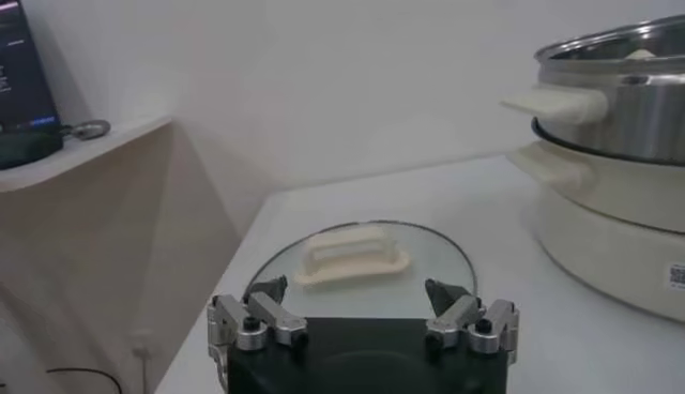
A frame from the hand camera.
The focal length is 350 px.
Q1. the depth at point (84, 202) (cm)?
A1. It's roughly 84.2 cm from the lens.

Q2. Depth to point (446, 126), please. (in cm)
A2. 68.9 cm.

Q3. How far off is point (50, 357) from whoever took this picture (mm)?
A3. 1084 mm, roughly.

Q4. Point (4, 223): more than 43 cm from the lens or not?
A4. yep

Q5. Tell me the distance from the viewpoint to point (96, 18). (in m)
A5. Depth: 0.668 m.

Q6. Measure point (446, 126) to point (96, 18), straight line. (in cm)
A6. My estimate is 70.6 cm.

